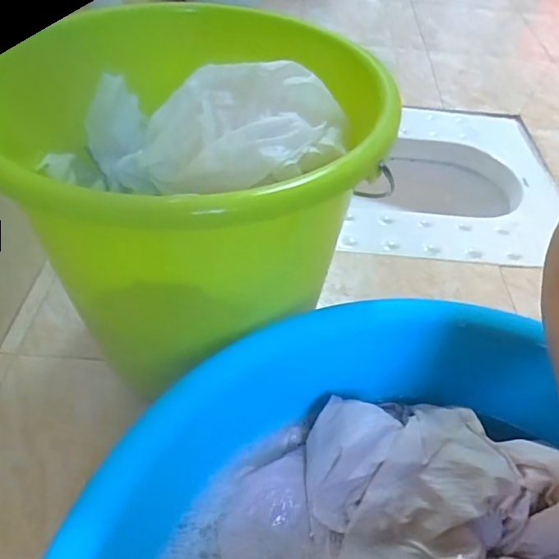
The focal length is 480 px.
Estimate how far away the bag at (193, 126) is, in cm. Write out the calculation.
Edge pixels: (38, 163), (345, 146)
True size ≈ 27.2 cm
Size in the image = √((345 - 38)² + (163 - 146)²) = 307 px
Distance = focal length × true size / size in the image = 480 × 27.2 / 307 = 42.5 cm
